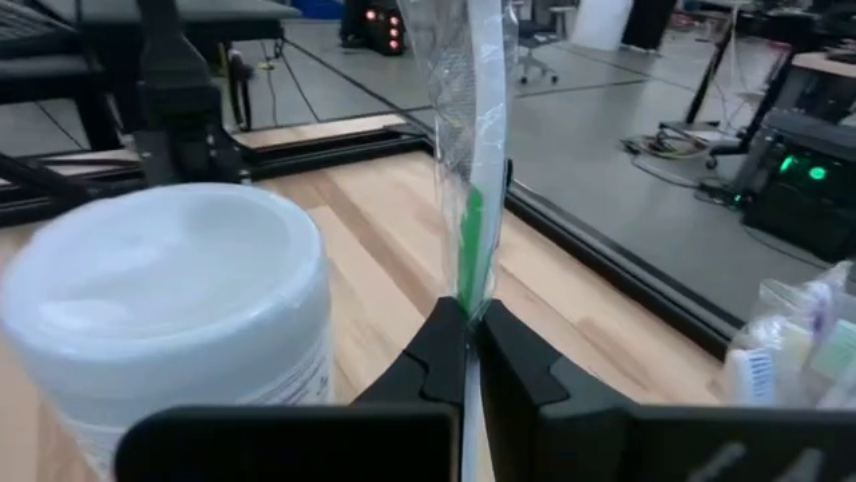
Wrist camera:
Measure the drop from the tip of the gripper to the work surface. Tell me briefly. The drop is 24.0 cm.
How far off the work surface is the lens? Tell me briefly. It's 31.8 cm up.
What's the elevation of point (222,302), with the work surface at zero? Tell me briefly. It's 21.5 cm up.
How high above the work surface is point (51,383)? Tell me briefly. It's 20.9 cm up.
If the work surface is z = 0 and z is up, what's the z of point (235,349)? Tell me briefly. It's 21.4 cm up.
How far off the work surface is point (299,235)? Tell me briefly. Its height is 21.4 cm.
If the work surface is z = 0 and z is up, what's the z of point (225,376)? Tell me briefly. It's 21.0 cm up.
